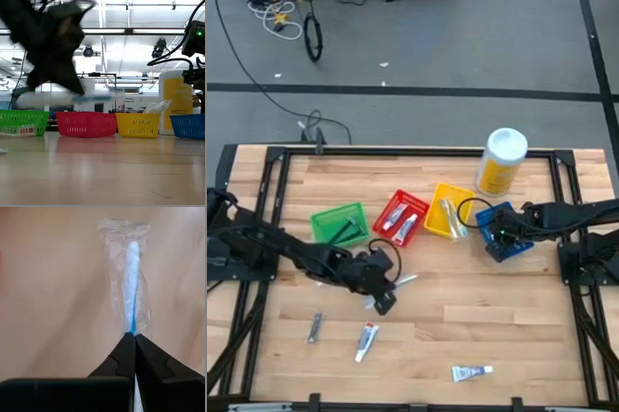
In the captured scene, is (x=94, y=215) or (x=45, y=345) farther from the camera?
(x=94, y=215)

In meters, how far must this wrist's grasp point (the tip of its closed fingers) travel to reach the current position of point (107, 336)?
0.08

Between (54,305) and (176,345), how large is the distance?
137 mm

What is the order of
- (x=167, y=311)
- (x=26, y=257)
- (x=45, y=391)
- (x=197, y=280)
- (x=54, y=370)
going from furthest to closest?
(x=197, y=280)
(x=167, y=311)
(x=26, y=257)
(x=54, y=370)
(x=45, y=391)

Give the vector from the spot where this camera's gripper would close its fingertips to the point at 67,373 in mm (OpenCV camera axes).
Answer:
(-49, 37, 57)

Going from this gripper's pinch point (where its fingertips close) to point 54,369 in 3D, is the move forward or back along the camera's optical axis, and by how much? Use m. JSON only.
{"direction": "forward", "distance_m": 0.056}

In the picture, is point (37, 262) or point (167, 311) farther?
point (167, 311)

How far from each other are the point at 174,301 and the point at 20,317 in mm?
166

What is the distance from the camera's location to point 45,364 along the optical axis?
163mm

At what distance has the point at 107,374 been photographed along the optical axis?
0.06m

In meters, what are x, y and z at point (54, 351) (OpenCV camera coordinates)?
(-0.043, 0.037, 0.168)

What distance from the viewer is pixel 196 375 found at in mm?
57

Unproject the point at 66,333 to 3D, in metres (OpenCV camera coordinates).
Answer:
(-0.033, 0.023, 0.175)

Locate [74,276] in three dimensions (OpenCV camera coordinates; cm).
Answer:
(-2.9, -3.4, 19.3)

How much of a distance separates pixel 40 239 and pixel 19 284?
5.4 cm

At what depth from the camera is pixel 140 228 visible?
0.769 feet

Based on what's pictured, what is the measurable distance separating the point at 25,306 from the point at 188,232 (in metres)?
0.24

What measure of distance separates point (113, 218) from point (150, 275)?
8.5cm

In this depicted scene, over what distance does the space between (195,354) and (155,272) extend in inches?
4.21

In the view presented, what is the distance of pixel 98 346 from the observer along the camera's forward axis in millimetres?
179

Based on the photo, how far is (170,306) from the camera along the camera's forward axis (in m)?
0.21

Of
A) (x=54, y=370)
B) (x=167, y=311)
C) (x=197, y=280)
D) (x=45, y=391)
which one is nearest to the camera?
(x=45, y=391)

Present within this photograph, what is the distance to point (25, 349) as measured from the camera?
163 millimetres

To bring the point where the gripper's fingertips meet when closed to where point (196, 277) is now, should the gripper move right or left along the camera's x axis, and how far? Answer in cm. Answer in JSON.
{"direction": "right", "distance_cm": 10.7}

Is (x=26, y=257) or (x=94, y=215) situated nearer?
(x=26, y=257)

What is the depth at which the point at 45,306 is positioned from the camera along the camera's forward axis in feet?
0.58

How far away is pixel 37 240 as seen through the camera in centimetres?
19.4
